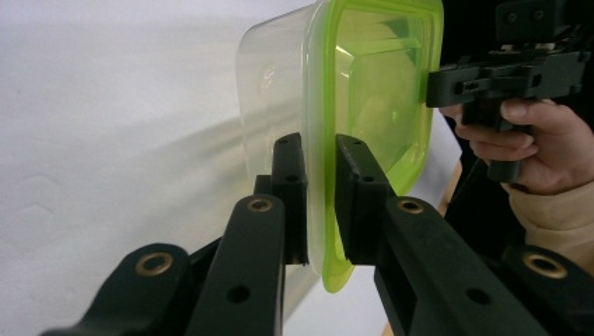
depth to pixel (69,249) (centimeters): 10.6
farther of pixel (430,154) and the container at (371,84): pixel (430,154)
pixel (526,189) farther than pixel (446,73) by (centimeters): 8.2
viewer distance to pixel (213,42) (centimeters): 19.1
